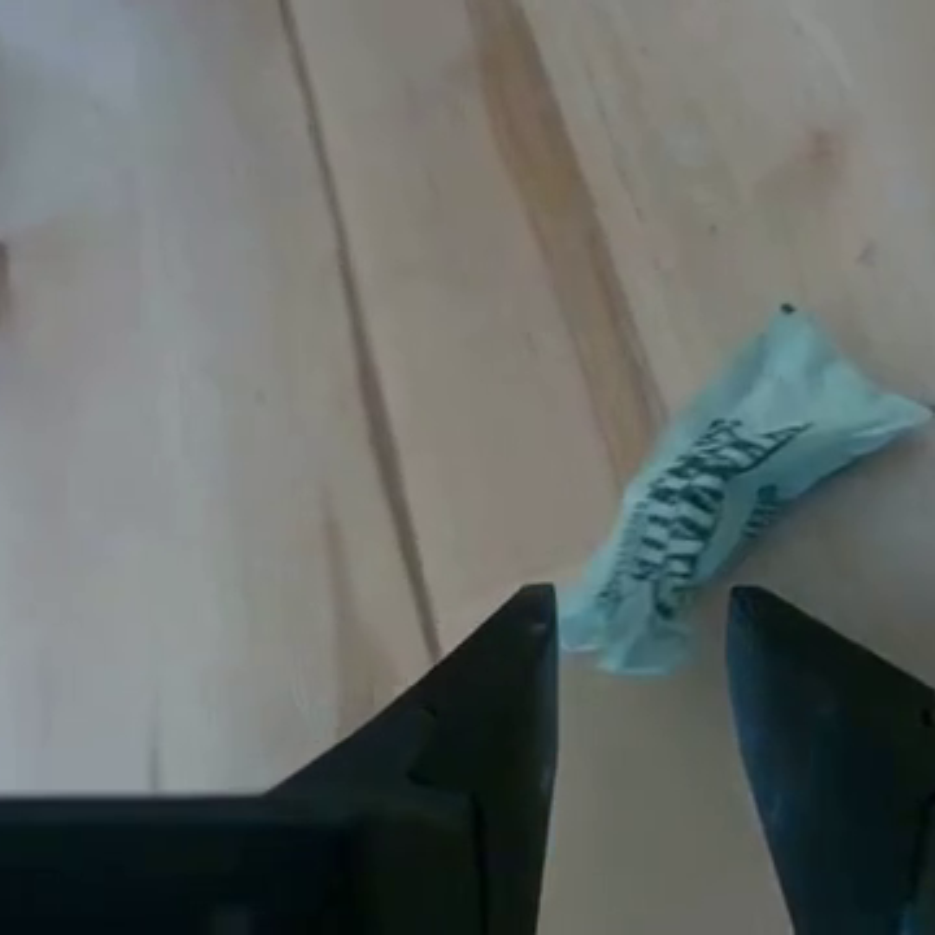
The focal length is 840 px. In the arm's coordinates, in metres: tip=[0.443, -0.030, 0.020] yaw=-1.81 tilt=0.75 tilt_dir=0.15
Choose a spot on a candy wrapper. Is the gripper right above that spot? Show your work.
Candy wrapper: pixel (731, 494)
Going straight down, the gripper lands at: (646, 622)
Error right in the image ≈ 0.013 m
Error up in the image ≈ 0.015 m
Image right, in the arm's axes = (cos(yaw), sin(yaw)) = (cos(-1.81), sin(-1.81)) = (-0.237, -0.972)
Image up, in the arm's axes = (-sin(yaw), cos(yaw)) = (0.972, -0.237)
Move = error right * image right + error up * image up = 0.013 * (-0.237, -0.972) + 0.015 * (0.972, -0.237) = (0.011, -0.016) m
Target = tip + move = (0.443, -0.030) + (0.011, -0.016) = (0.454, -0.046) m
Distance to move = sqrt(0.011^2 + (-0.016)^2) = 0.019 m
Lined up (within 0.02 m)? 0.019 < 0.02, so yes
